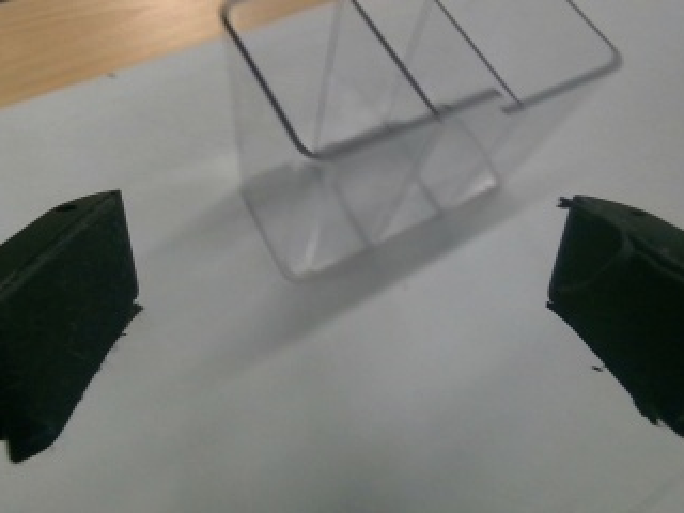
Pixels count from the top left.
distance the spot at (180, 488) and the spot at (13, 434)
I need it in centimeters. 12.4 centimeters
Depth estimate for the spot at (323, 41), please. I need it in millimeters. 266 millimeters
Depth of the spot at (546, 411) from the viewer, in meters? 0.204 meters
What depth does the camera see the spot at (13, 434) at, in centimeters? 6.3 centimeters
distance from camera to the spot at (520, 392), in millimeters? 205 millimeters
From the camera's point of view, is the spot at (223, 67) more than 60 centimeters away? no
